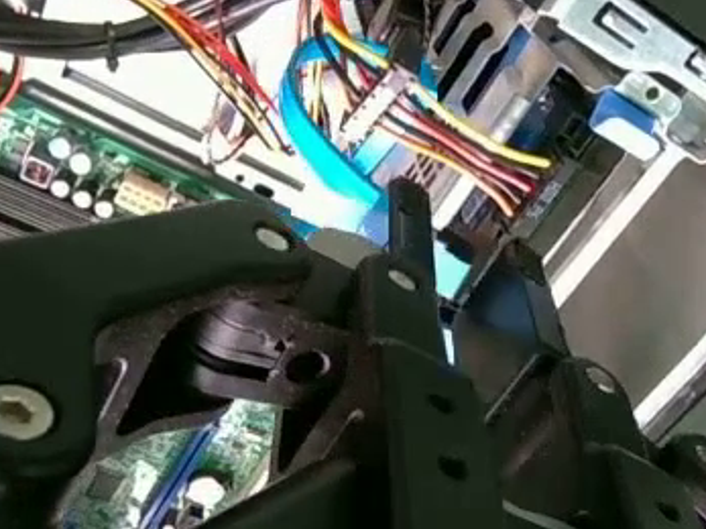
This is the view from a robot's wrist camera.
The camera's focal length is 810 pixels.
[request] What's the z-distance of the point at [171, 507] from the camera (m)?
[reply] 0.438 m.
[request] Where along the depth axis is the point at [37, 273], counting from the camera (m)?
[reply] 0.084 m.
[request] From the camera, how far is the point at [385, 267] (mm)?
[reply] 119 mm.
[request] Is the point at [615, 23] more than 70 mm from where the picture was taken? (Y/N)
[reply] Y.
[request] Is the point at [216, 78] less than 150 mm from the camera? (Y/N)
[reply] N.
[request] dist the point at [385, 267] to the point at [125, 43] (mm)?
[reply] 188 mm.
